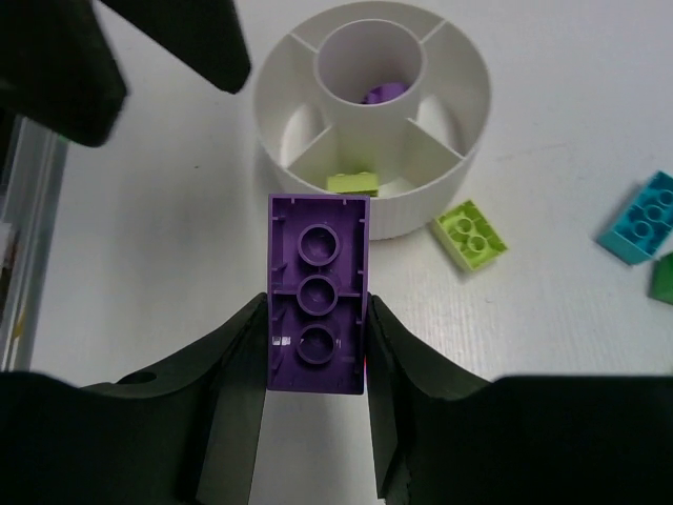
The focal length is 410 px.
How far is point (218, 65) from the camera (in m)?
0.15
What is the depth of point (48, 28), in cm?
6.7
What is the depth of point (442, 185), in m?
0.24
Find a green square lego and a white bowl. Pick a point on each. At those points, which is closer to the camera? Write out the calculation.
Green square lego: at (470, 241), depth: about 30.1 cm
White bowl: at (416, 139), depth: about 25.3 cm
Compare the depths: 25.3 < 30.1
Closer: white bowl
